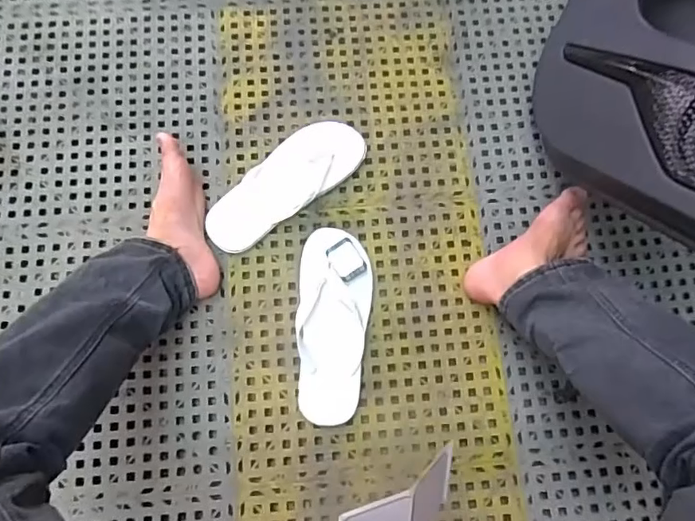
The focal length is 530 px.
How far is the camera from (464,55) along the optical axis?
2.970 feet

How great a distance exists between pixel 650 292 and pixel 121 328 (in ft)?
2.482

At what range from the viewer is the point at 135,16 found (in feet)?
3.038

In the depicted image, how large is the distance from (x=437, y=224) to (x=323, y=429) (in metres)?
0.356

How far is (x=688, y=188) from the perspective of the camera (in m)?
0.554

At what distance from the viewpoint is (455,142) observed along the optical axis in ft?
2.856

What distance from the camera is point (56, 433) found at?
482mm

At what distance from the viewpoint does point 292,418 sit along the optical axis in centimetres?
75.8

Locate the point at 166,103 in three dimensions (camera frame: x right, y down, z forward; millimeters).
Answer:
(-300, -261, 881)

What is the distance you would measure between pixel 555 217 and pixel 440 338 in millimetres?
248

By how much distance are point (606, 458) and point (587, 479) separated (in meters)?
0.041

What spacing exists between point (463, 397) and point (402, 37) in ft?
1.990

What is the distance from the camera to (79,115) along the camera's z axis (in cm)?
87.1

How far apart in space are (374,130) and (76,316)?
528 mm

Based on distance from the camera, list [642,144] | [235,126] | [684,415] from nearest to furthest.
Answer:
[684,415] → [642,144] → [235,126]

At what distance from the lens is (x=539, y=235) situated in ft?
2.525

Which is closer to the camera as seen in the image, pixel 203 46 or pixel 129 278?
pixel 129 278

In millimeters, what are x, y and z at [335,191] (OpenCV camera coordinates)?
(-20, -110, 846)

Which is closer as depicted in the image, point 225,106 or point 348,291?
point 348,291

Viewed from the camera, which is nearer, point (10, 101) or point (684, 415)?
point (684, 415)

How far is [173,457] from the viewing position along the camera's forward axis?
742 mm

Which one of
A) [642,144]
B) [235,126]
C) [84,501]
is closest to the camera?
[642,144]

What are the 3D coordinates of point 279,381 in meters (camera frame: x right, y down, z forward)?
(-0.099, 0.175, 0.770)
